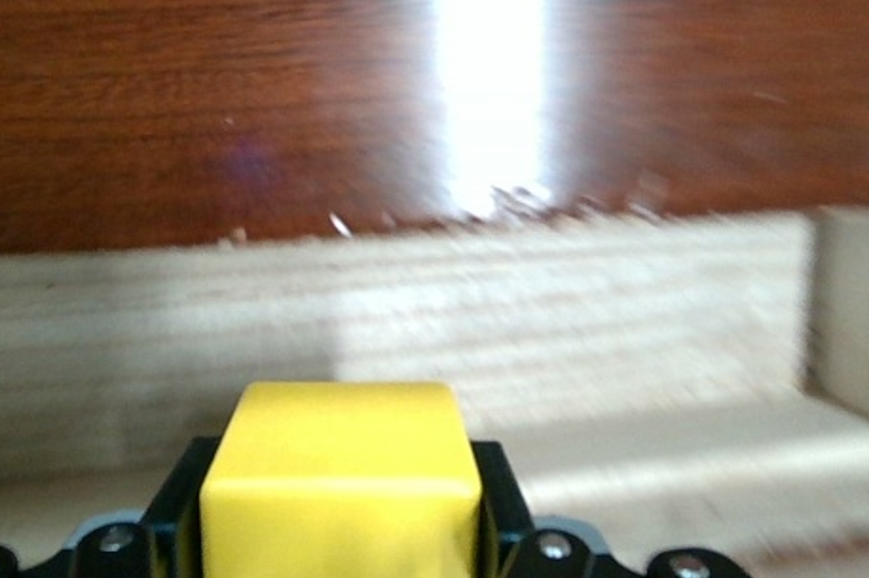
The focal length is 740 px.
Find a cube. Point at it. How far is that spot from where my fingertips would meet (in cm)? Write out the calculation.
Where the fingertips would meet: at (353, 480), depth: about 16.4 cm
Cube: at (340, 514), depth: about 12.3 cm
Ahead = object depth - fingertip depth = 12.3 - 16.4 = -4.1 cm
Right of the fingertips: about 0.1 cm
Down from the fingertips: about -0.9 cm
Distance = sqrt(ahead^2 + right^2 + down^2) = sqrt((-4.1)^2 + 0.1^2 + (-0.9)^2) = 4.2 cm
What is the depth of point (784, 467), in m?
0.237
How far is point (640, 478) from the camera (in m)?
0.230
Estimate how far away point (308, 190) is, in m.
0.151
